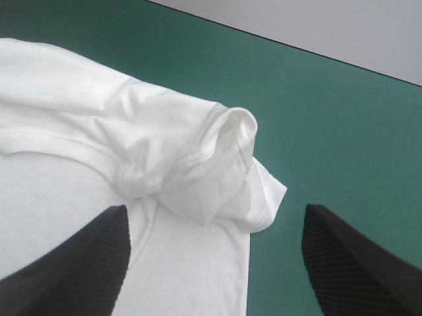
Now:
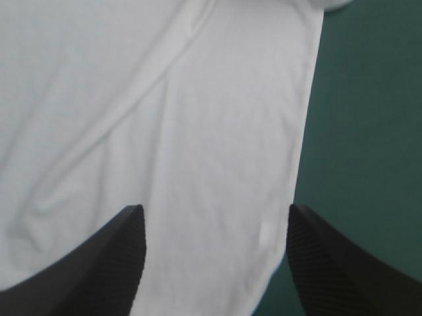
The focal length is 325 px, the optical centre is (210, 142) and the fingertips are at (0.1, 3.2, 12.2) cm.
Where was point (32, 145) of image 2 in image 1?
out of view
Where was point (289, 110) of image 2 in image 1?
out of view
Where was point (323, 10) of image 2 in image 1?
[249, 232]
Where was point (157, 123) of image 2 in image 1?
out of view
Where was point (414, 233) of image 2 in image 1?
out of view
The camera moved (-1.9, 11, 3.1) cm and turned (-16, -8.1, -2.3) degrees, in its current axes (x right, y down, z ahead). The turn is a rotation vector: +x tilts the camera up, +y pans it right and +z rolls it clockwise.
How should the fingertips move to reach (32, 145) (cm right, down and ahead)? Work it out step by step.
Same point in image 1: out of view, so can't triangulate
Depth by eye ≈ 31.9 cm
Right of the camera ≈ -17.3 cm
Down from the camera ≈ 0.3 cm
Offset = (right, down, depth) - fingertips = (-17.3, 0.3, 31.9) - (0.1, 3.2, 12.2) = (-17.4, -2.9, 19.7) cm
Between the fingers? no
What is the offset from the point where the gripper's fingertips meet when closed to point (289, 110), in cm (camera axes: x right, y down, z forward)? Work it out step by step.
Same point in image 1: out of view, so can't triangulate
Depth by eye ≈ 29.3 cm
Right of the camera = (x - centre x) · depth / focal length = (289 - 210) · 29.3 / 325 = 7.1 cm
Down from the camera = (y - centre y) · depth / focal length = (110 - 142) · 29.3 / 325 = -2.9 cm
Offset = (right, down, depth) - fingertips = (7.1, -2.9, 29.3) - (0.1, 3.2, 12.2) = (7.0, -6.1, 17.1) cm
Between the fingers? no
